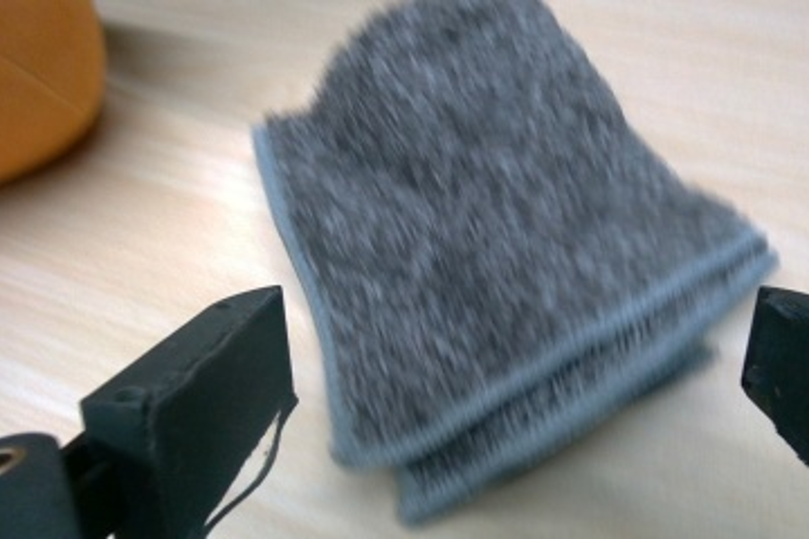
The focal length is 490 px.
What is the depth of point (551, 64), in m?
0.17
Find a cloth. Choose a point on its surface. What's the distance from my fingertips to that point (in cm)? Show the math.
Where the fingertips would meet: at (511, 297), depth ≈ 11.2 cm
Cloth: at (493, 236), depth ≈ 13.1 cm
Forward = object depth − fingertip depth = 13.1 − 11.2 = 1.9 cm
Right of the fingertips ≈ -0.3 cm
Down from the fingertips ≈ -1.5 cm
Distance = √(forward² + right² + down²) = √(1.9² + (-0.3)² + (-1.5)²) = 2.4 cm
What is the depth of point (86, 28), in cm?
18.2
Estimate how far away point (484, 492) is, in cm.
12.3
